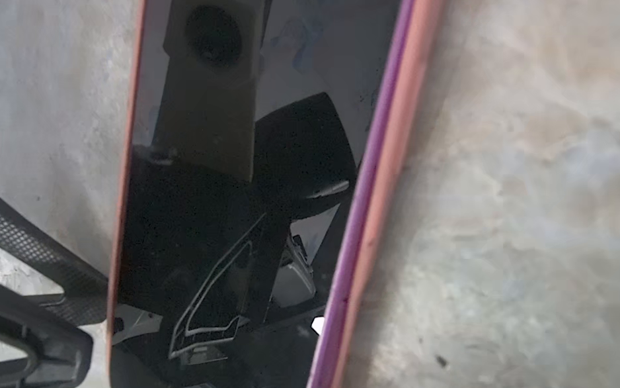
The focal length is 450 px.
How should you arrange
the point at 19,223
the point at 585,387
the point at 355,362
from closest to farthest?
the point at 585,387 → the point at 355,362 → the point at 19,223

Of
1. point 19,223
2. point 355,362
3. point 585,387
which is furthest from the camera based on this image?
point 19,223

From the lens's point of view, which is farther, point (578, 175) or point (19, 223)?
point (19, 223)

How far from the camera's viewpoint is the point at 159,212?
0.113 metres

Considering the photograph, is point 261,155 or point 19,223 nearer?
point 261,155

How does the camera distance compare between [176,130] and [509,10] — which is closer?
[509,10]

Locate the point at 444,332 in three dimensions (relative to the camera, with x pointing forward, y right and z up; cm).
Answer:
(8.9, 2.6, -2.6)

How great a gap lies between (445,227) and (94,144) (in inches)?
4.46

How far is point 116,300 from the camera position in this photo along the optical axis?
4.82 inches

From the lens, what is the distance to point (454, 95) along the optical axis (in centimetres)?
8.9

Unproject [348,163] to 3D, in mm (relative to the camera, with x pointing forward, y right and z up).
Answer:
(89, 7, 5)

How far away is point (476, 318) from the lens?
8.7cm

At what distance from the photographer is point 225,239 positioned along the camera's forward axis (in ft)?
0.339

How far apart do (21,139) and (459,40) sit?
0.159m

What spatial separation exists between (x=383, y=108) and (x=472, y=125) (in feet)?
0.054

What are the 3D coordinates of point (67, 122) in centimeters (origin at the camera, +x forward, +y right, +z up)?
(15.1, -8.4, 2.3)

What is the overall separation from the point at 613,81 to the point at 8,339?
0.132 metres

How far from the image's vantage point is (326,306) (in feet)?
0.299

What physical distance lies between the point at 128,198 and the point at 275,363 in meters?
0.059

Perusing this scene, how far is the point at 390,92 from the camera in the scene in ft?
0.281

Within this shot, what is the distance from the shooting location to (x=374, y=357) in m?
0.096

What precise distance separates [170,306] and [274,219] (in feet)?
0.126

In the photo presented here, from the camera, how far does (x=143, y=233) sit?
0.381 ft
